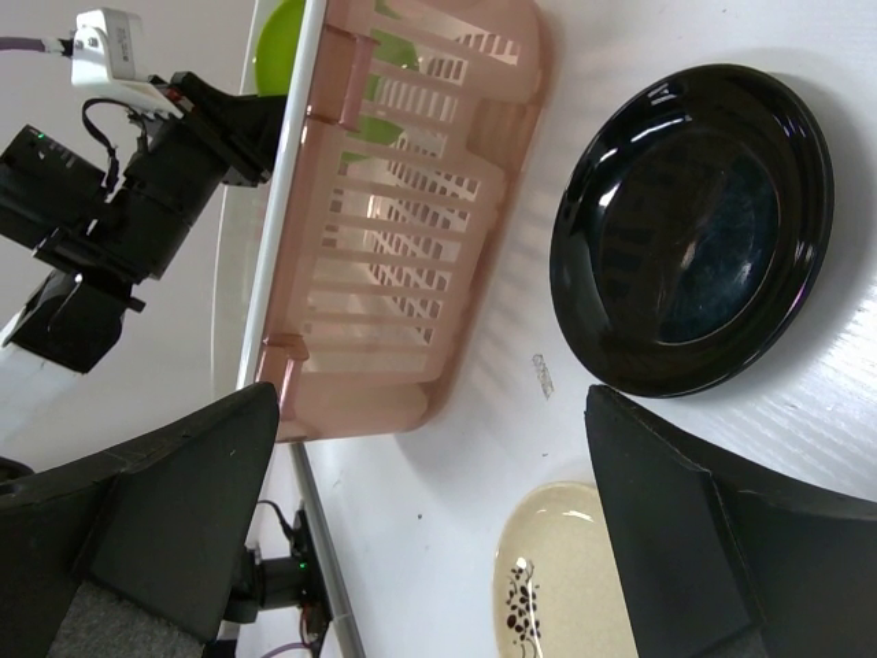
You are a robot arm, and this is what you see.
Which edge of the photo, left or right, is the black plate at 692,229 farther from?
(A) left
(B) right
(A) left
To slide the black plate at 692,229 to the horizontal centre of the photo, which way should it move, left or right?
(A) left
(B) right
(A) left
